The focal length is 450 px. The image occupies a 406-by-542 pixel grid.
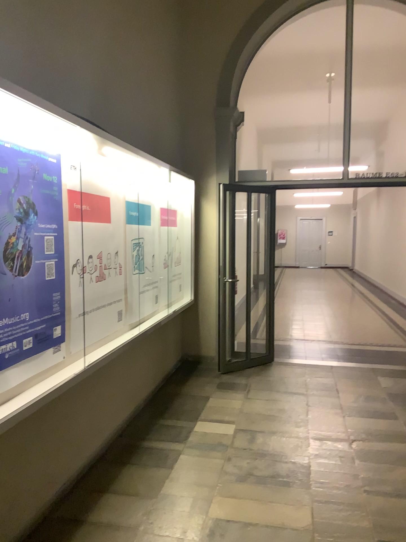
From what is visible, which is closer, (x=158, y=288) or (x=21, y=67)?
(x=21, y=67)

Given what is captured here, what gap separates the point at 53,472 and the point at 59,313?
91 centimetres

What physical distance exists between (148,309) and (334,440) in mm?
1850

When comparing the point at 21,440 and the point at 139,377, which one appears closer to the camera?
the point at 21,440

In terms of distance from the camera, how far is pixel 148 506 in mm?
2574

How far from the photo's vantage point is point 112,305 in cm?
328

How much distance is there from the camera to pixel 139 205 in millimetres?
3699

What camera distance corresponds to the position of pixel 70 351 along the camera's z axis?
2.63 metres

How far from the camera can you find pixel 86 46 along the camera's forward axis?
9.41 ft

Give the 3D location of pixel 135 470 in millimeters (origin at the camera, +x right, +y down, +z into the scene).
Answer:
(-438, 1341, 2941)

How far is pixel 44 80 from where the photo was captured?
239 cm

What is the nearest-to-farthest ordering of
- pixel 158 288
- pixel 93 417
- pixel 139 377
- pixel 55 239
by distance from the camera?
pixel 55 239 → pixel 93 417 → pixel 139 377 → pixel 158 288

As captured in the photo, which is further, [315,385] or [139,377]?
[315,385]

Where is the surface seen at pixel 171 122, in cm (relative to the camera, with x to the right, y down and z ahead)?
(-31, -144, 455)

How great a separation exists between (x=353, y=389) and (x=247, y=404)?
43.5 inches

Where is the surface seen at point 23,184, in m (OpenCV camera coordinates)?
(-0.86, -0.39, 2.16)

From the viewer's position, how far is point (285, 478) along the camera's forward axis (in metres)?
2.85

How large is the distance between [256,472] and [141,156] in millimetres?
2423

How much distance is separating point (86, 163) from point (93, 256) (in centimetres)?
59

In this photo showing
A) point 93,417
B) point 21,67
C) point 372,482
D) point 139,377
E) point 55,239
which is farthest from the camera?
point 139,377

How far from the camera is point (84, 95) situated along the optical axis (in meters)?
2.85

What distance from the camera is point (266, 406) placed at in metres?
3.99

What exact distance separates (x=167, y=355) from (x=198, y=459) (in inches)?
65.9
